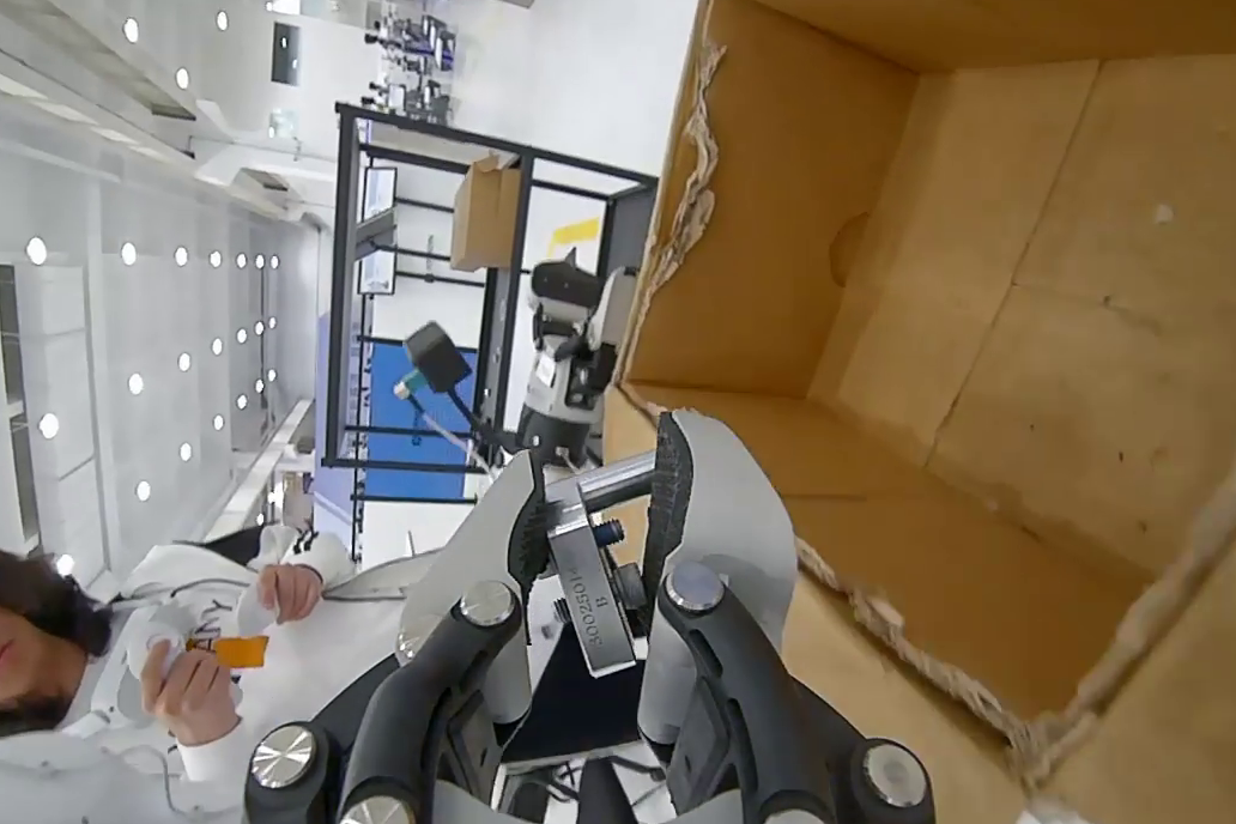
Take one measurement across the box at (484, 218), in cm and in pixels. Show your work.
Real size: about 24.2 cm
Edges: (480, 269), (490, 157)
Size in the image = sqrt((490 - 480)^2 + (269 - 157)^2) = 112 px
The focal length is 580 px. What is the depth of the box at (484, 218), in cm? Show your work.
Depth = focal length * real size / size in the image = 580 * 24.2 / 112 = 125.3 cm
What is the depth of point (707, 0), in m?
0.294
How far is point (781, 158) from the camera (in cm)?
33.9
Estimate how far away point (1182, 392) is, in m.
0.216
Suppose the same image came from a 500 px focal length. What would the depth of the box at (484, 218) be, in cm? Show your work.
Depth = focal length * real size / size in the image = 500 * 24.2 / 112 = 108.0 cm
